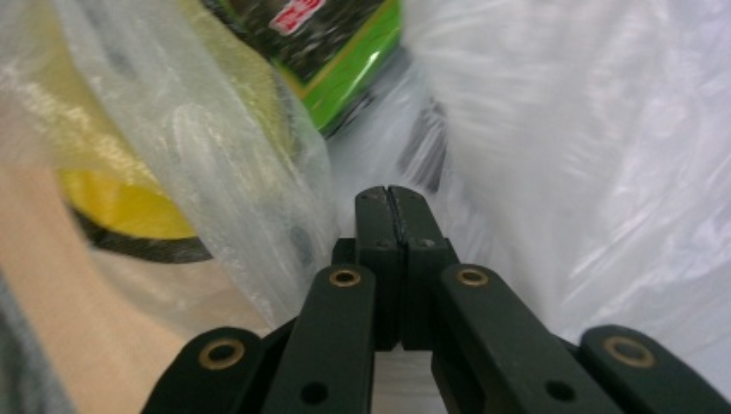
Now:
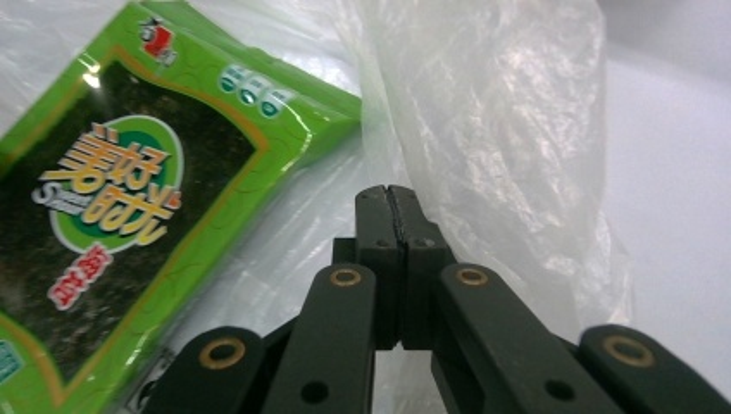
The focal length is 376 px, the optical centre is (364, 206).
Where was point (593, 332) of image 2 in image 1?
on the gripper
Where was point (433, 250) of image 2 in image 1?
on the gripper
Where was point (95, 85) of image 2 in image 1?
out of view
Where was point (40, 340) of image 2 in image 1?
[265, 61]
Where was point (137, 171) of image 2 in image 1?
out of view
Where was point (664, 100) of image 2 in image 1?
out of view
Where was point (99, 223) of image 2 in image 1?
out of view
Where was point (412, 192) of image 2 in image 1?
moved
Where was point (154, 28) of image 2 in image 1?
out of view
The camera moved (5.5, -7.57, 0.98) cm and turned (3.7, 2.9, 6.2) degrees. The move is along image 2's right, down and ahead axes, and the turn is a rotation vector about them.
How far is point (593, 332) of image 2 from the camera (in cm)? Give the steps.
Same point in image 1: it moves with the camera, so can't triangulate
Estimated depth ~ 5.9 cm
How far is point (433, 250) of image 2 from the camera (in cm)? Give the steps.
Same point in image 1: it moves with the camera, so can't triangulate
Estimated depth ~ 7.9 cm
